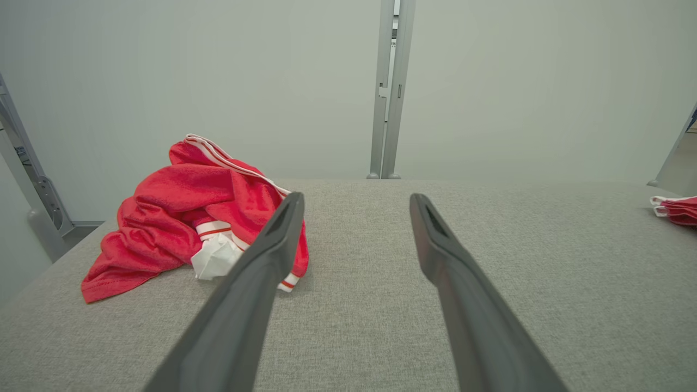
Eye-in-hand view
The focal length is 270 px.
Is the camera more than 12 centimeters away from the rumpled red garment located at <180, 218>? Yes
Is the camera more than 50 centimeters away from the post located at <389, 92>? Yes
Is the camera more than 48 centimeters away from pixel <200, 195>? No
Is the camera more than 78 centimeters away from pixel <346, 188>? No
